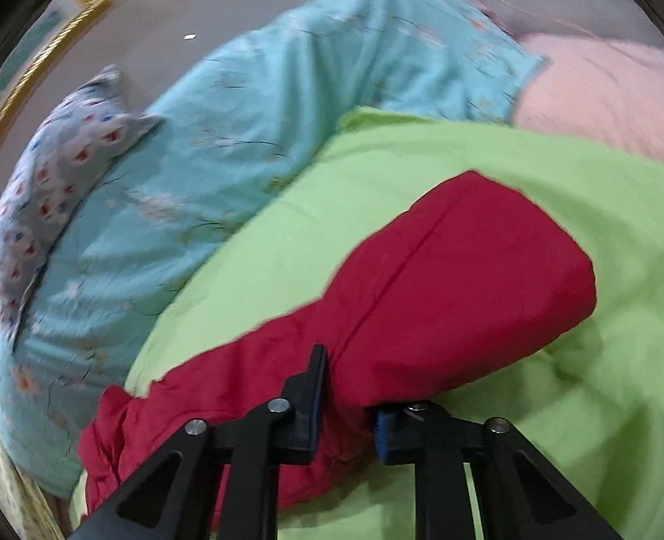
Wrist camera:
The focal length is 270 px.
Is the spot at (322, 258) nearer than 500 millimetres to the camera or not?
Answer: yes
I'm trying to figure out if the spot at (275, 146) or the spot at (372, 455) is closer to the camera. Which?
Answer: spot at (372, 455)
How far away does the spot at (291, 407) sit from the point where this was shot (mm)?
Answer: 75
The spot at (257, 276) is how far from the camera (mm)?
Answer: 321
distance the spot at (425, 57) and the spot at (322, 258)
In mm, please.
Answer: 418
